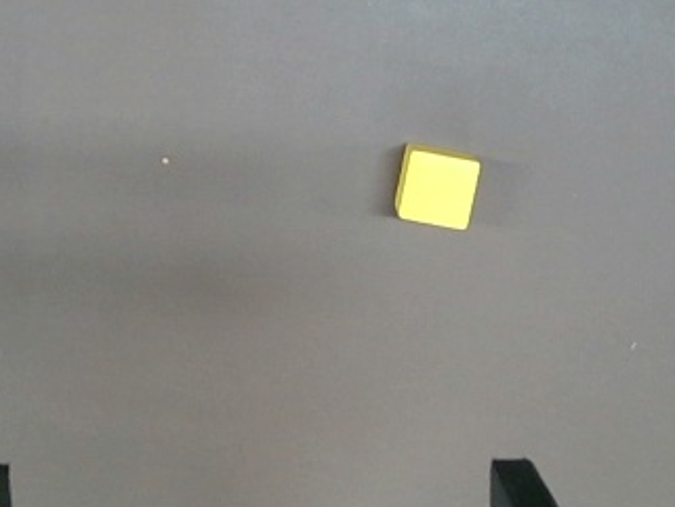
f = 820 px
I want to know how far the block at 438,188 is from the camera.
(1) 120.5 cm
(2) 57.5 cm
2
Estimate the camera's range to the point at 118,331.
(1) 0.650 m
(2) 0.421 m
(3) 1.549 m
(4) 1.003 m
1
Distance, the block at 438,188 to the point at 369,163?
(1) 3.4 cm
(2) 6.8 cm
2
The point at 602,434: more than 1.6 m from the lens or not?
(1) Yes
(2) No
2
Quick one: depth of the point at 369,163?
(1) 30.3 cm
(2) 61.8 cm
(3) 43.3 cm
2
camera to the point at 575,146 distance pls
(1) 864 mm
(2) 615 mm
2
